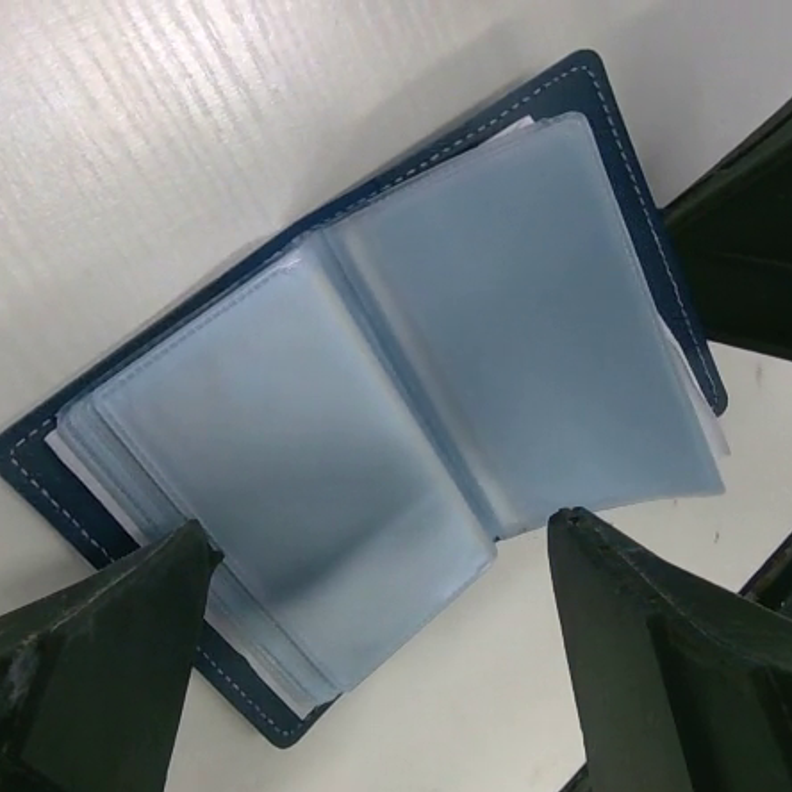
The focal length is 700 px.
the card holder at (380, 402) depth along approach from fingertips: 2.6 centimetres
